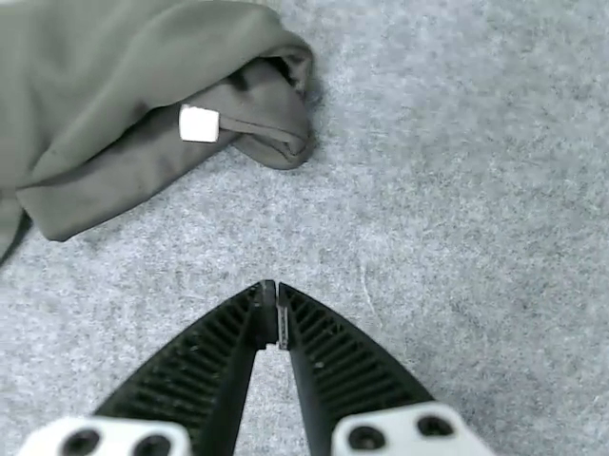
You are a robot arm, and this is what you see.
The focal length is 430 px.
Tell me if the spot at pixel 145,261 is farther away than the spot at pixel 327,408. True or false?
=> True.
How far is it from the spot at pixel 327,408 over to the spot at pixel 422,330 in cm? Round it. Leave out the unit.
=> 15
Report the depth value at the spot at pixel 328,191. Give it in cm. Round it. Leave out the unit.
=> 21
